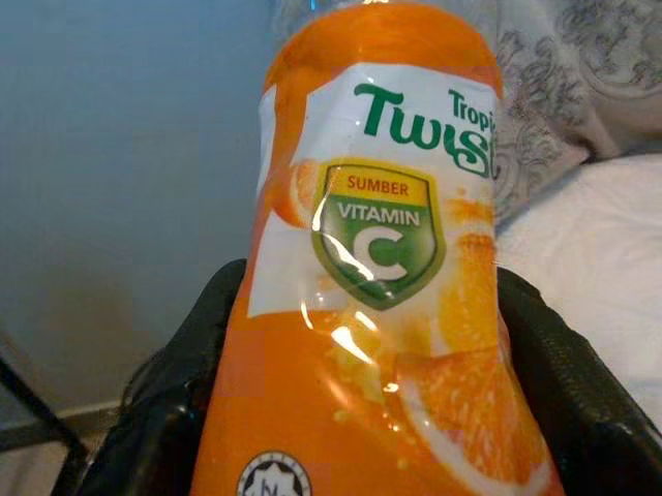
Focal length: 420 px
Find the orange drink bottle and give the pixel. 383,280
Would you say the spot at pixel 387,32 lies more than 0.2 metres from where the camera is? No
